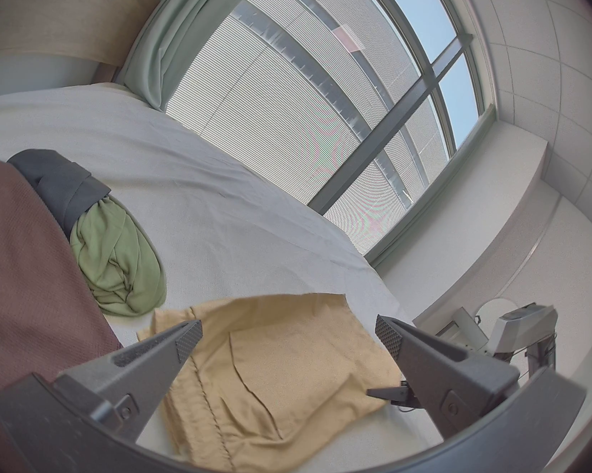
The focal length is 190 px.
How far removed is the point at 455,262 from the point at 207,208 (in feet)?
7.184

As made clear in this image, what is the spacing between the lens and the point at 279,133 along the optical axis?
1.102m

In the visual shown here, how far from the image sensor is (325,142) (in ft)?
4.192

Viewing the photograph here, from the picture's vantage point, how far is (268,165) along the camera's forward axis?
122.2 centimetres

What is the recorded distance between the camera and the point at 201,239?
0.305 metres

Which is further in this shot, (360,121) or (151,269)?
(360,121)

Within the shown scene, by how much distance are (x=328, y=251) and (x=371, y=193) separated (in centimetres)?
107.1

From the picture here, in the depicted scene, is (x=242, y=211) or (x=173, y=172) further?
(x=242, y=211)

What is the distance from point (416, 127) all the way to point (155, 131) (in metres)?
1.945

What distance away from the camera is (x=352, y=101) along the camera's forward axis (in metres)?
1.139

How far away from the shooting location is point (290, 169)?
1320 mm

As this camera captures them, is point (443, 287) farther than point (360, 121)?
Yes

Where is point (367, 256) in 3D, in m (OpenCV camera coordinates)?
(0.798, 0.229, 2.011)

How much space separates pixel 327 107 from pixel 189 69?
894 mm

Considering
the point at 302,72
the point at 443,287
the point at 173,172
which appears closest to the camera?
the point at 173,172

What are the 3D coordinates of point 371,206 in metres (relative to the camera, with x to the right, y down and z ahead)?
(0.727, -0.286, 1.704)

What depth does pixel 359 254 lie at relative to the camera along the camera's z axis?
138.5 centimetres

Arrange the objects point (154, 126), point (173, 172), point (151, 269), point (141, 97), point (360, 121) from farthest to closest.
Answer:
point (360, 121), point (141, 97), point (154, 126), point (173, 172), point (151, 269)

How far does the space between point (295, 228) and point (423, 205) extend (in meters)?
1.751

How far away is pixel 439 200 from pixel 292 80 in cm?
193.5

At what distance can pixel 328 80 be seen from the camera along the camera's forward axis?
3.249 ft

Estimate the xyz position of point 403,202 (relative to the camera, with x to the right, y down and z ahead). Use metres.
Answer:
(1.172, -0.358, 1.846)

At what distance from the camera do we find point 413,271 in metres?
1.824
